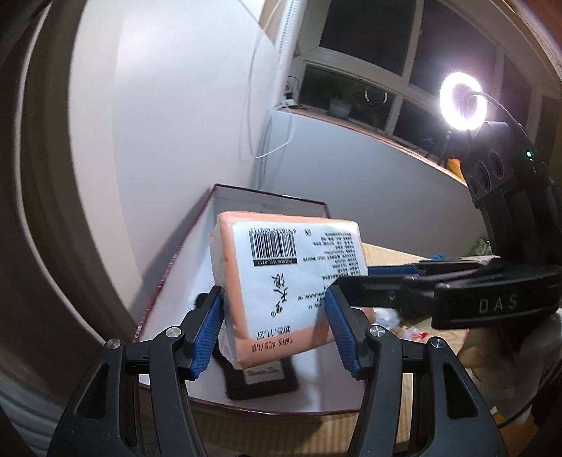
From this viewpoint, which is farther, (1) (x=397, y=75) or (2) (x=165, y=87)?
(1) (x=397, y=75)

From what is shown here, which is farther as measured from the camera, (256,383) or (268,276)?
(256,383)

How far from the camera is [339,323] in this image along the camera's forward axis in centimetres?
8.7

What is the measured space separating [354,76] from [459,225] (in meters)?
1.06

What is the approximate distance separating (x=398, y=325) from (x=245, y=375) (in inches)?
9.58

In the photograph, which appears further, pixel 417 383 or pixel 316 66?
pixel 316 66

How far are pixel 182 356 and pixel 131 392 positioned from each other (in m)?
0.03

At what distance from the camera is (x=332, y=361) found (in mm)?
201

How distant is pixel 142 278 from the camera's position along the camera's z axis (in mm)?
179

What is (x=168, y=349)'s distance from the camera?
62 mm

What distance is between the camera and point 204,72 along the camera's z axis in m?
0.18

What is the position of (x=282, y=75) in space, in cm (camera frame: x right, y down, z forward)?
(1.8, -56.1, 61.6)

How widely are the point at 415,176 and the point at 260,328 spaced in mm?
804

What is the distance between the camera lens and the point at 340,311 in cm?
9.0

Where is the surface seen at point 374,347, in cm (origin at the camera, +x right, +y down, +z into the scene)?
(3.6, 4.2, 6.6)

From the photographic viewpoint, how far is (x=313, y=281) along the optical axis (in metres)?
0.12

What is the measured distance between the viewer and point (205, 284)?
0.962 ft

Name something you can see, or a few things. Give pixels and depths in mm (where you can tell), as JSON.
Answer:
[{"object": "dark window", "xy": [379, 46]}, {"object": "lit ring lamp", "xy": [463, 101]}, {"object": "tissue pack", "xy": [292, 281], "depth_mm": 110}]
